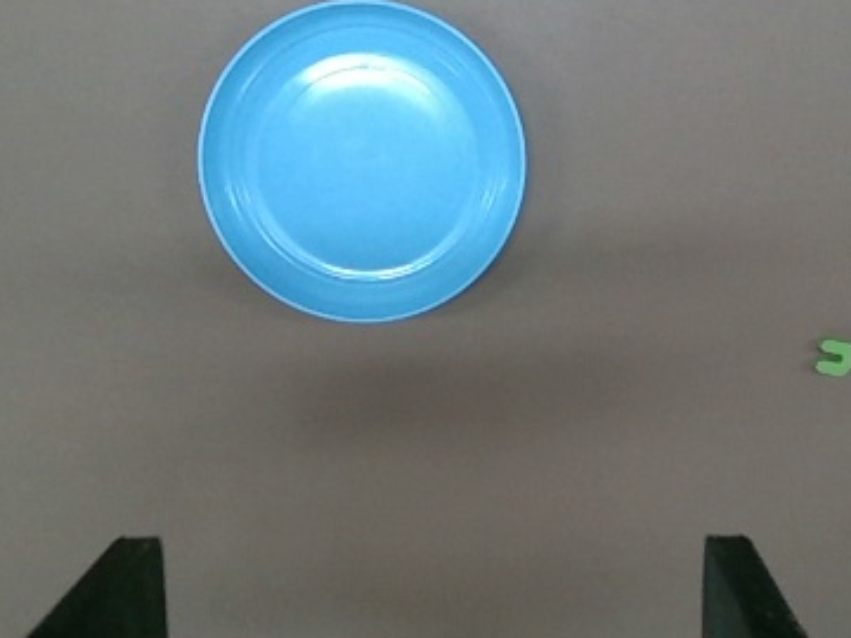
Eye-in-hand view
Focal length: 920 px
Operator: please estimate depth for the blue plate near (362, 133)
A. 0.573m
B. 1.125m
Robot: A.
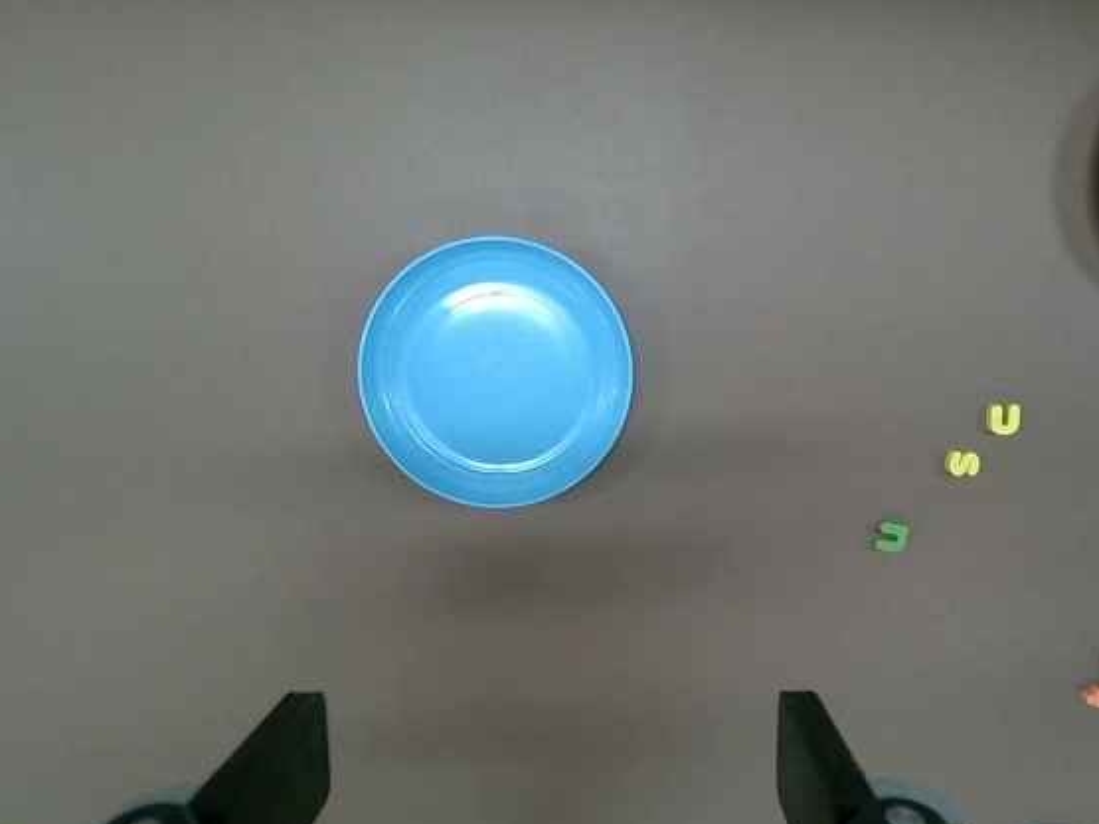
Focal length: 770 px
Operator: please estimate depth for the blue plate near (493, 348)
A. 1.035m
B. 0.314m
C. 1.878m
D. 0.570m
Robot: D.
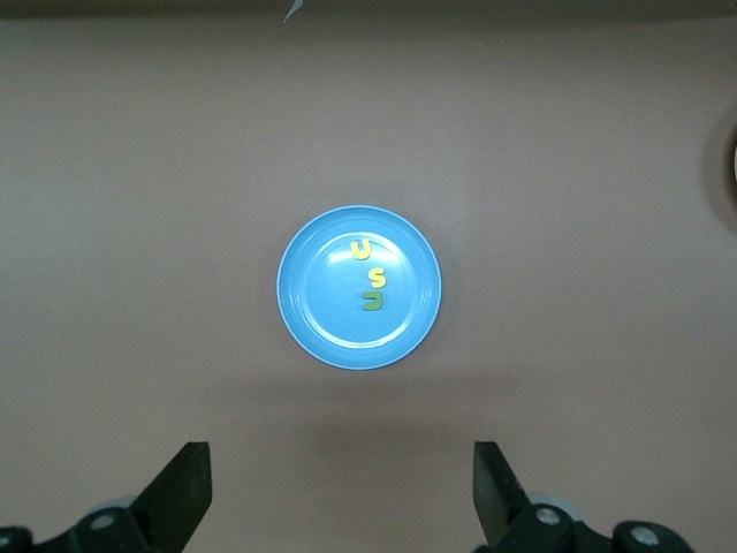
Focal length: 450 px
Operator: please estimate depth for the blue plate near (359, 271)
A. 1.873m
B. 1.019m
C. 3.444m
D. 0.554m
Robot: D.
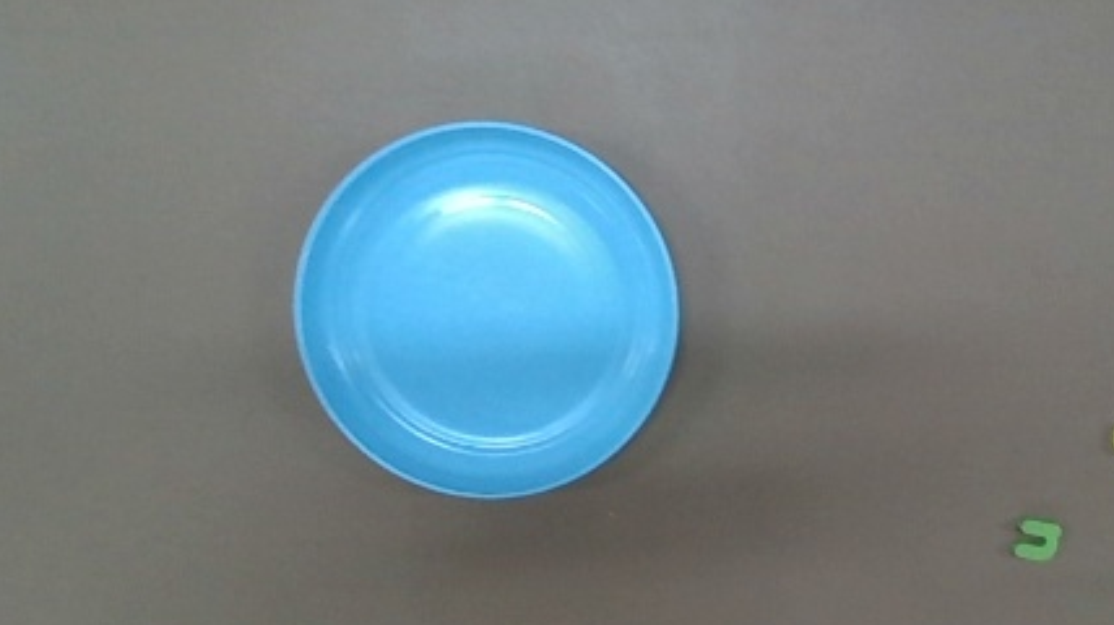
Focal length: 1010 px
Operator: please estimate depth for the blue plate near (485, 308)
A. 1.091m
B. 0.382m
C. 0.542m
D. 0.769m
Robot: C.
